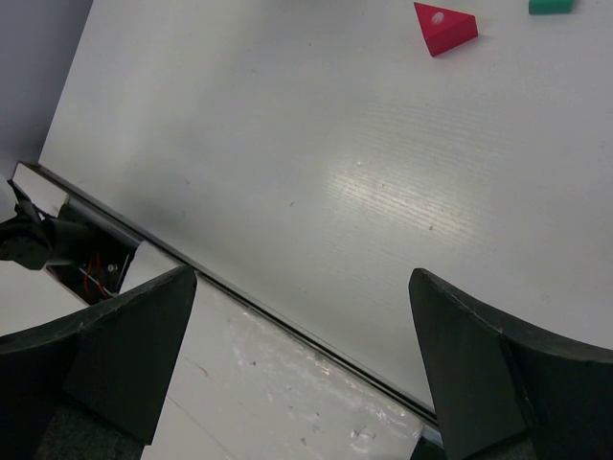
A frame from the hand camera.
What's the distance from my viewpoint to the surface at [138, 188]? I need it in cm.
The camera is 52.6 cm from the surface at [138, 188].
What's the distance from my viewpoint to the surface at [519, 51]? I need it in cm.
The camera is 30.6 cm from the surface at [519, 51].
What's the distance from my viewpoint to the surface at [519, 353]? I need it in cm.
The camera is 6.9 cm from the surface at [519, 353].
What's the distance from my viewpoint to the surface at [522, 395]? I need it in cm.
The camera is 6.7 cm from the surface at [522, 395].
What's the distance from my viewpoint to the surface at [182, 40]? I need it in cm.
The camera is 52.0 cm from the surface at [182, 40].
